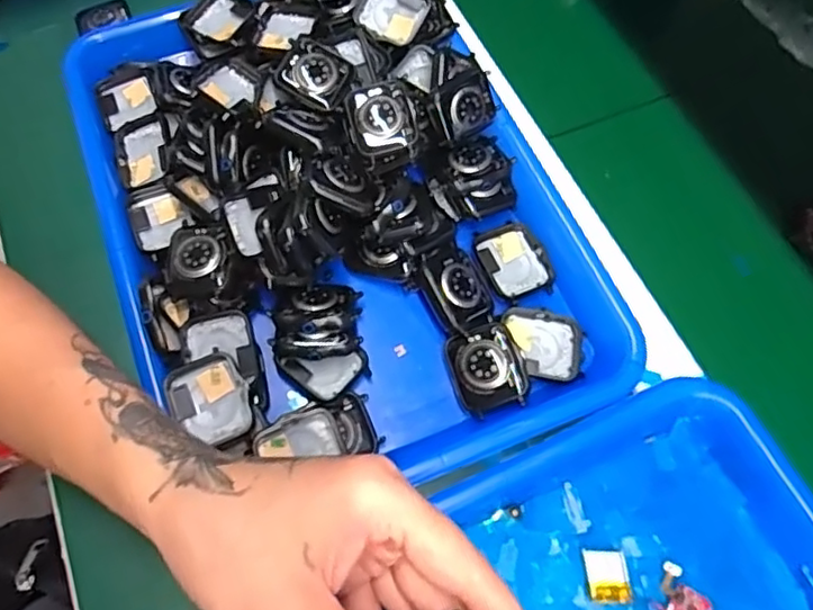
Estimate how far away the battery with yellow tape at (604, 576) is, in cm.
30.7
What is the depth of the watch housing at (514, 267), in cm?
37.9
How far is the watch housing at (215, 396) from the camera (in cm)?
32.8
